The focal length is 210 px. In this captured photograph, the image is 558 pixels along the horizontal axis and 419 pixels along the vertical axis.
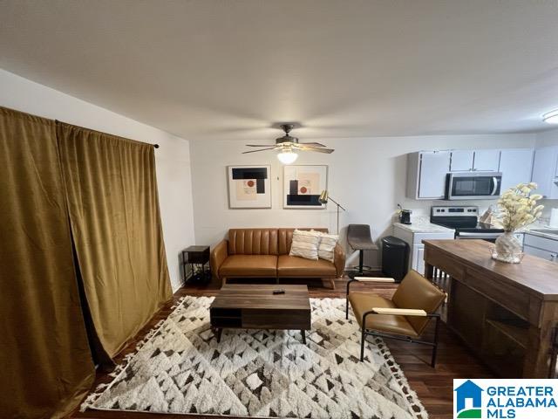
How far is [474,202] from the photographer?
3771mm

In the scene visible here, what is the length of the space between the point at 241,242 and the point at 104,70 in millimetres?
2942

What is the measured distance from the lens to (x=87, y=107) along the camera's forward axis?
1984mm

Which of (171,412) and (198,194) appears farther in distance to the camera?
(198,194)

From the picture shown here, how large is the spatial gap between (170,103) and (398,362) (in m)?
3.23

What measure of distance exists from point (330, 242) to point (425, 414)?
2207mm

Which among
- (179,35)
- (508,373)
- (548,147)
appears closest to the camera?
(179,35)

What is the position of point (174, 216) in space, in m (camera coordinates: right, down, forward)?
(-1.70, 0.11, 3.44)

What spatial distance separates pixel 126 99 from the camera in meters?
1.90

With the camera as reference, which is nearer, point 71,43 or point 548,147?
point 71,43

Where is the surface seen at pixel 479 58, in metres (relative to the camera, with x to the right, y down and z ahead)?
(1.24, -0.94, 1.31)

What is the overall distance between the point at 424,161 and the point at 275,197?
2.56m

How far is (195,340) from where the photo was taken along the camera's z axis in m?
2.22

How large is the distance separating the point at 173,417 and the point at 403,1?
2764mm

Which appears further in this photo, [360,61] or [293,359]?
[293,359]

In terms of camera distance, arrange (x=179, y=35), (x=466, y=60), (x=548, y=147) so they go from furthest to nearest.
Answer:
(x=548, y=147)
(x=466, y=60)
(x=179, y=35)

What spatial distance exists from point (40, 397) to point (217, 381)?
1.19 m

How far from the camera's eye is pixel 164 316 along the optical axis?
104 inches

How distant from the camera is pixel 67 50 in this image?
3.91 ft

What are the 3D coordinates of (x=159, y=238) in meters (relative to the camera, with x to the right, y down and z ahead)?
(-1.58, 0.39, 2.79)

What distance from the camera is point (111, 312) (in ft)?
6.52

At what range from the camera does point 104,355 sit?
1.88 meters

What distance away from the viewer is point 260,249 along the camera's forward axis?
3836 millimetres
